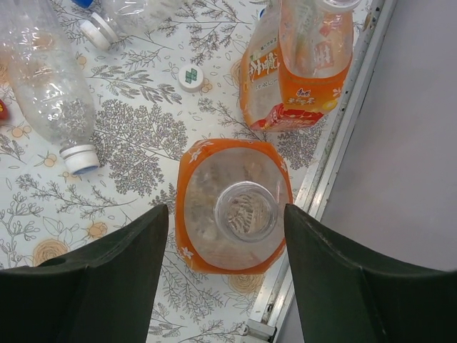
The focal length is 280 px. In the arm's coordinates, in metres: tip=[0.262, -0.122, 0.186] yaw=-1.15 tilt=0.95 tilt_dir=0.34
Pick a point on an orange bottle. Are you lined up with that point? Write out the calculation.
Orange bottle: at (235, 192)
Going straight down, the gripper lands at: (224, 210)
Offset right in the picture ≈ 0.006 m
Offset up in the picture ≈ 0.011 m
Picture right, in the arm's axes = (cos(yaw), sin(yaw)) = (cos(-1.15), sin(-1.15)) = (0.408, -0.913)
Picture up, in the arm's axes = (-sin(yaw), cos(yaw)) = (0.913, 0.408)
Move = offset right × picture right + offset up × picture up = 0.006 × (0.408, -0.913) + 0.011 × (0.913, 0.408) = (0.012, -0.001) m
Target = tip + move = (0.262, -0.122) + (0.012, -0.001) = (0.274, -0.123) m
Distance to move = √(0.012² + (-0.001)²) = 0.012 m
Lined up (within 0.02 m)? 0.012 < 0.02, so yes
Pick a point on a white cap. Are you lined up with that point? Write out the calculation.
White cap: at (80, 157)
Going straight down, the gripper lands at: (224, 210)
Offset right in the picture ≈ -0.129 m
Offset up in the picture ≈ 0.046 m
Picture right, in the arm's axes = (cos(yaw), sin(yaw)) = (cos(-1.15), sin(-1.15)) = (0.408, -0.913)
Picture up, in the arm's axes = (-sin(yaw), cos(yaw)) = (0.913, 0.408)
Move = offset right × picture right + offset up × picture up = -0.129 × (0.408, -0.913) + 0.046 × (0.913, 0.408) = (-0.011, 0.137) m
Target = tip + move = (0.262, -0.122) + (-0.011, 0.137) = (0.251, 0.015) m
Distance to move = √((-0.011)² + 0.137²) = 0.137 m
Lined up (within 0.02 m)? 0.137 ≥ 0.02, so no
